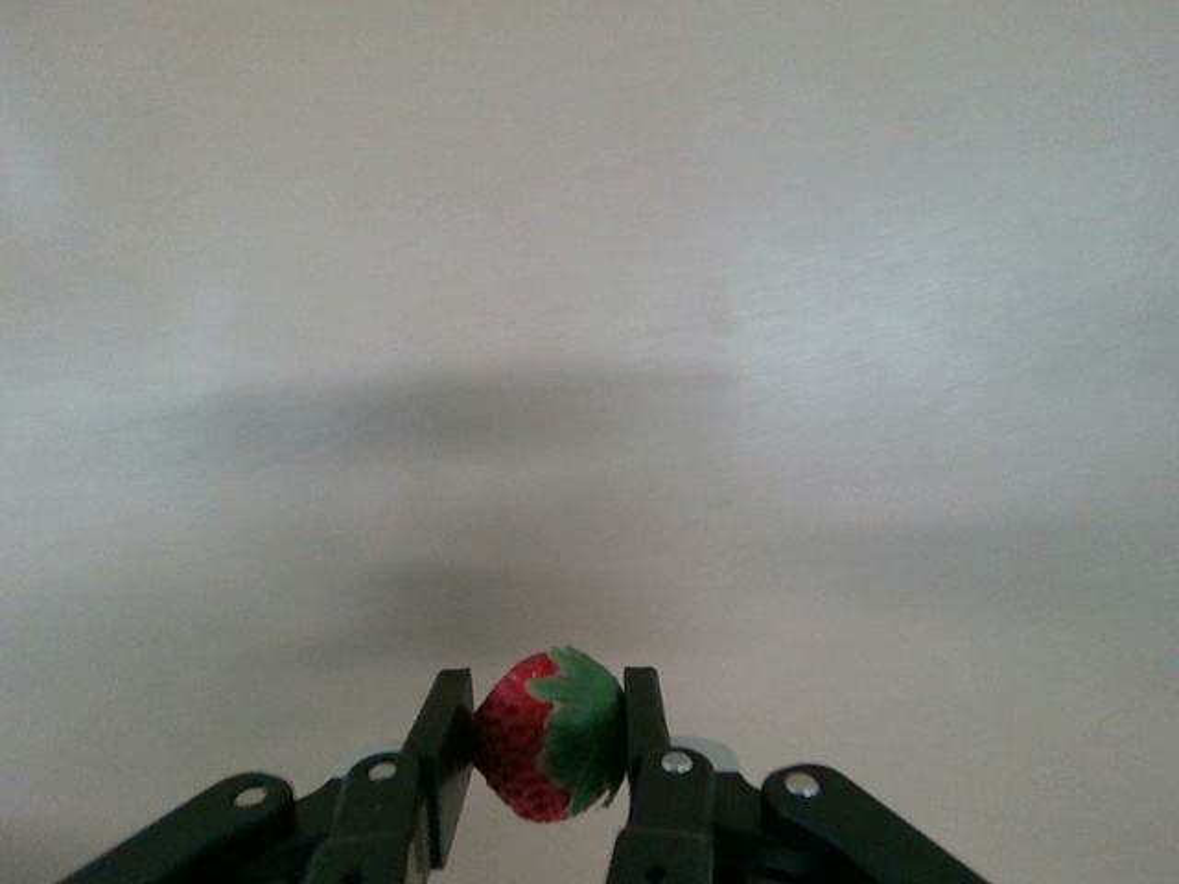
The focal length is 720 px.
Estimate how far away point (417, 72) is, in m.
0.271
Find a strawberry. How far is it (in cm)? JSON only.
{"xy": [548, 735], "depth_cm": 13.7}
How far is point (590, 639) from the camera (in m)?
0.283
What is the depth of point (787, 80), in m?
0.260
